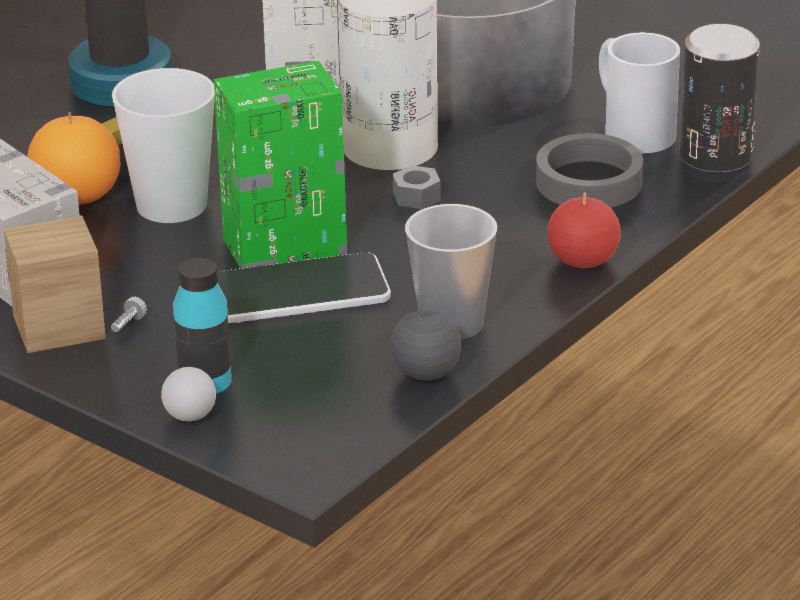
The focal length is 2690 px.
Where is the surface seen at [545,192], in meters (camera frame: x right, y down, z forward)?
(0.130, -0.096, 2.400)

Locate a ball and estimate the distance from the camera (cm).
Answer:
(425, 345), 212.5 cm

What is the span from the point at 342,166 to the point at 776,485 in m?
1.342

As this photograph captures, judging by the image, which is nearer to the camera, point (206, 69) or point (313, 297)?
point (313, 297)

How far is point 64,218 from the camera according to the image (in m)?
2.258

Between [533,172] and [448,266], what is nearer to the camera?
[448,266]

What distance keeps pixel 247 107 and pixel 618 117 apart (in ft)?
1.322

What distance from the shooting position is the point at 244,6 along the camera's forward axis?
8.969ft

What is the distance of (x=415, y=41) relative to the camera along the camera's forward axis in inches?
93.95

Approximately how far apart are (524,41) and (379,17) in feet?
0.569

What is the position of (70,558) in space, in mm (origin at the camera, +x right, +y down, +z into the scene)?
(-411, 323, 3355)

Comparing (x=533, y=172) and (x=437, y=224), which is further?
(x=533, y=172)

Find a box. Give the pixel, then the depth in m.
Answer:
(281, 165), 2.257 m

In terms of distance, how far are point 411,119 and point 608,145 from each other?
0.594ft

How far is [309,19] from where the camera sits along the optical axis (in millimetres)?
2450

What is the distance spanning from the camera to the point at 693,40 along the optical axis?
238.9 centimetres

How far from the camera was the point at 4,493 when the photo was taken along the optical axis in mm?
3471

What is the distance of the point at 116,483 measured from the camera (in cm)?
348.5

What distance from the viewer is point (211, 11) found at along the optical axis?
8.941 ft
